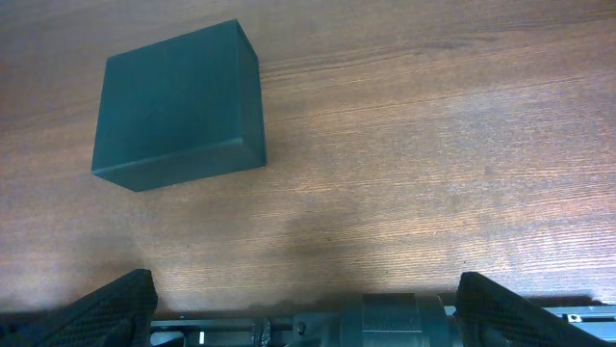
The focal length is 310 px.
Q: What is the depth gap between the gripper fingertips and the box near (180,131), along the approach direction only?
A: 28.7 centimeters
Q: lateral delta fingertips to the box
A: left 15.1 centimeters
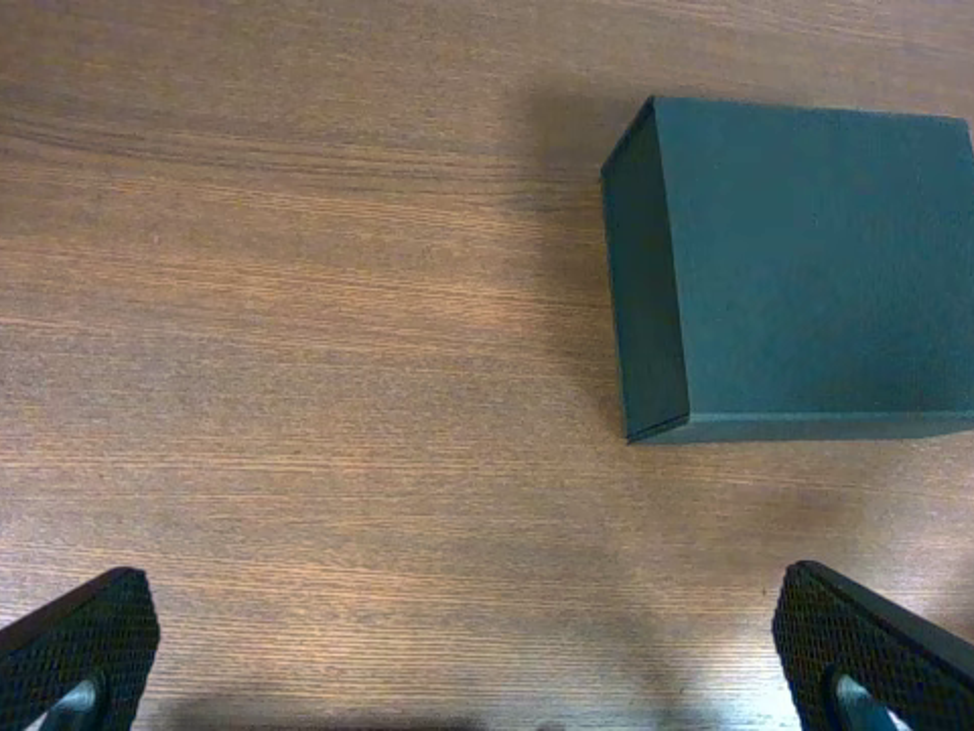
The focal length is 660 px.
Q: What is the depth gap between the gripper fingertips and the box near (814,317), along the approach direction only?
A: 24.9 centimeters
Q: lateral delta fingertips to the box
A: right 17.9 centimeters
